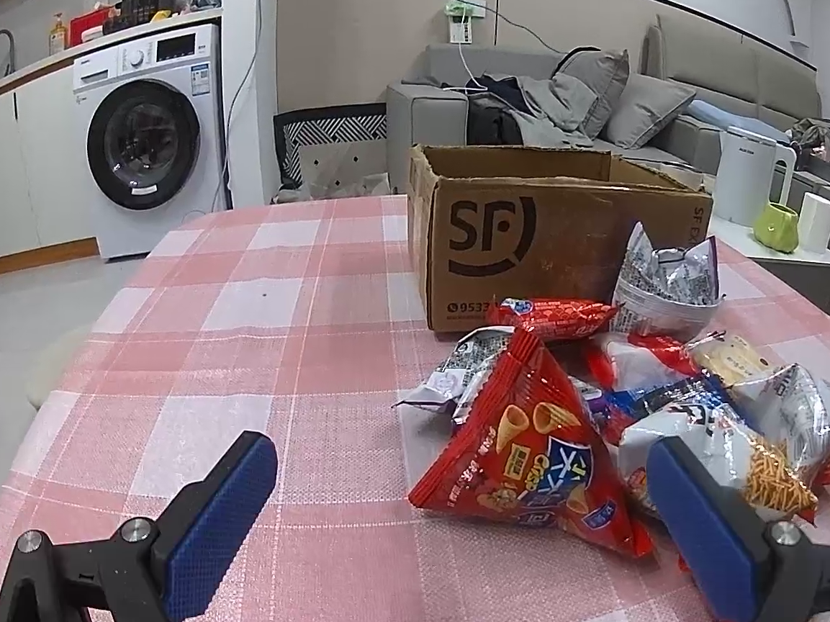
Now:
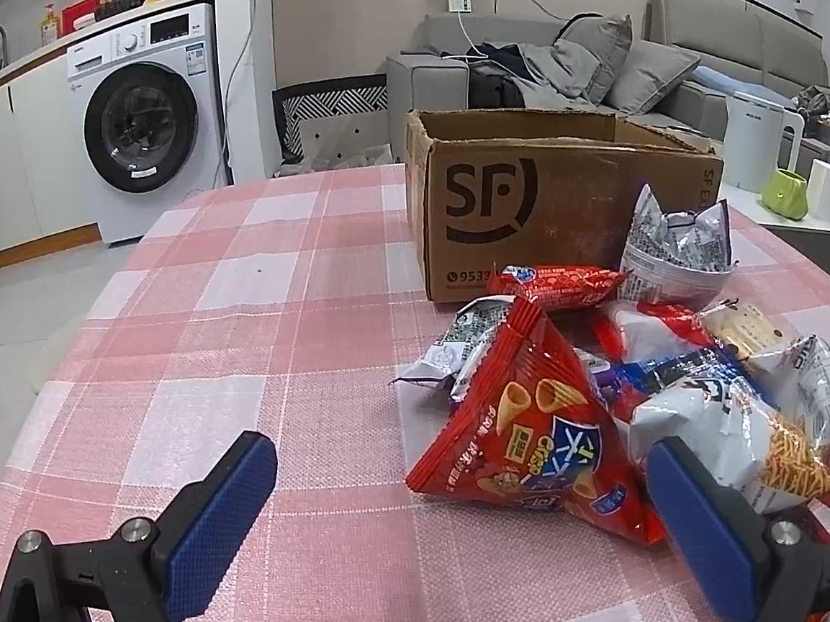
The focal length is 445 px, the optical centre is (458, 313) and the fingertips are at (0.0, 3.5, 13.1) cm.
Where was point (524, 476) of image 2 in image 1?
[521, 493]
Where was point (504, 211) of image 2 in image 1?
[503, 246]
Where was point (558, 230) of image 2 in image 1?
[555, 265]
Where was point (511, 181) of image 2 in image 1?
[511, 218]
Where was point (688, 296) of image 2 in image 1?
[677, 329]
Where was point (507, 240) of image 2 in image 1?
[506, 274]
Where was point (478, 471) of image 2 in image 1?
[478, 487]
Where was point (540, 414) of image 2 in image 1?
[537, 434]
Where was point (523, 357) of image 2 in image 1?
[522, 382]
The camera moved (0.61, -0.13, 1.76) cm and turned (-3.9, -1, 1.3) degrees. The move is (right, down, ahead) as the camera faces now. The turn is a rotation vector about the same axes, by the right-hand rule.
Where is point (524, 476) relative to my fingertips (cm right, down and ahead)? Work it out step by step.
Match in image 1: (521, 493)
Lens distortion: too large to triangulate
Depth ~ 19.2 cm
Right of the camera ~ 3.0 cm
Down from the camera ~ 7.5 cm
Offset = (right, down, depth) - fingertips = (3.0, 7.5, 19.2) - (0.0, 3.5, 13.1) = (3.0, 4.0, 6.1) cm
Would closing now pinch that exact spot? no
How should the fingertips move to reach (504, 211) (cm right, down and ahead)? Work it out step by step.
Match in image 1: (503, 246)
Lens distortion: small
Without the rotation = (503, 246) rotated by (3.9, 1, -1.3) degrees = (510, 213)
Disparity in x = 510 - 504 = 6 px, too small to triangulate
Depth ~ 32.7 cm
Right of the camera ~ 3.4 cm
Down from the camera ~ -7.7 cm
Offset = (right, down, depth) - fingertips = (3.4, -7.7, 32.7) - (0.0, 3.5, 13.1) = (3.4, -11.2, 19.6) cm
Would closing now pinch that exact spot? no
